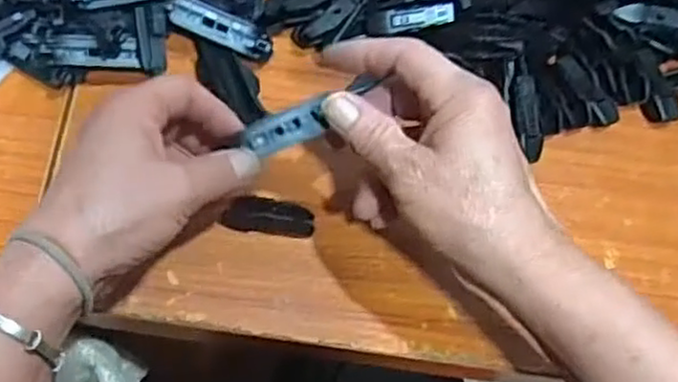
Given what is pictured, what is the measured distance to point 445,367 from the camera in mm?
404

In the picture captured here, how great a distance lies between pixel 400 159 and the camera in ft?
1.12

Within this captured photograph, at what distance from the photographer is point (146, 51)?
1.394 ft

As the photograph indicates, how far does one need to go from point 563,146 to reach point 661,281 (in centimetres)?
9.8

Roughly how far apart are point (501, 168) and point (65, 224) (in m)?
0.19

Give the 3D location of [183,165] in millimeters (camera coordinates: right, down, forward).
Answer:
(-73, -12, 317)

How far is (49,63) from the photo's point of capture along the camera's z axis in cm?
40.7

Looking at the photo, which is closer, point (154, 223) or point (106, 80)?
point (154, 223)

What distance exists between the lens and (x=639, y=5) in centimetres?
51.2

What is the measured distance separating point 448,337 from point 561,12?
232mm

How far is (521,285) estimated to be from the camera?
12.67 inches

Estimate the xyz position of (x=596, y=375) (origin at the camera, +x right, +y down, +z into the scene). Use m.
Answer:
(0.104, 0.078, 0.317)

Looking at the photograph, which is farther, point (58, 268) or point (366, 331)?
point (366, 331)

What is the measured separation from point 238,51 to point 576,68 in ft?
0.72

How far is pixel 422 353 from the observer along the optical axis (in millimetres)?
403

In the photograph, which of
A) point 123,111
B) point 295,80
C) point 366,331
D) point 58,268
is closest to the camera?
point 58,268

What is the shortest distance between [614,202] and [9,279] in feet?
1.20

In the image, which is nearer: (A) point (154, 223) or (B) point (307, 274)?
(A) point (154, 223)

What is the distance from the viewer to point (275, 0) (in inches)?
18.42

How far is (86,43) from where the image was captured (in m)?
0.41

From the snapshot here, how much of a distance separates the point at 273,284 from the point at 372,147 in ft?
0.34

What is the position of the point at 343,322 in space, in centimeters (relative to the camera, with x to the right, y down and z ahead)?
(0.1, 7.4, 39.9)

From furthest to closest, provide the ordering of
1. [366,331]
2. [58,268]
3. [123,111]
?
[366,331] → [123,111] → [58,268]
